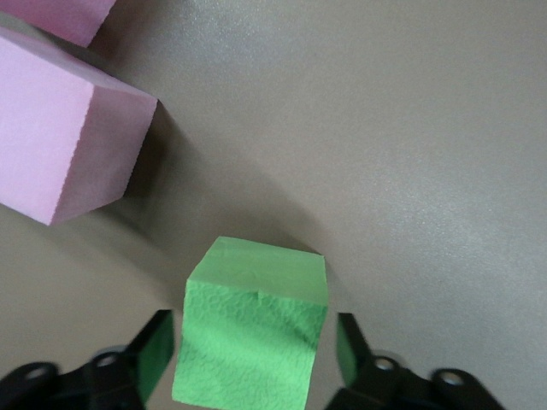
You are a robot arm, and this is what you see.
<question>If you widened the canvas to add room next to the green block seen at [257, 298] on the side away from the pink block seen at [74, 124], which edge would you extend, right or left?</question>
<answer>right</answer>
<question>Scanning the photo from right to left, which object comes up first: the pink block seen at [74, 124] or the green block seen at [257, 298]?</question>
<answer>the green block</answer>
